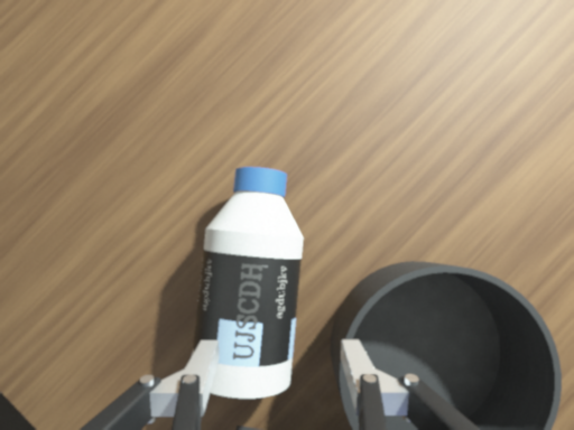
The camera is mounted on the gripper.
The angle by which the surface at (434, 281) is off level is 0°.
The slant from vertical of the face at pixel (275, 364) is 47°.
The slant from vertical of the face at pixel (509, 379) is 1°.
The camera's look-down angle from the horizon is 86°.
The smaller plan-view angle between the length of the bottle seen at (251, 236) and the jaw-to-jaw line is 85°.
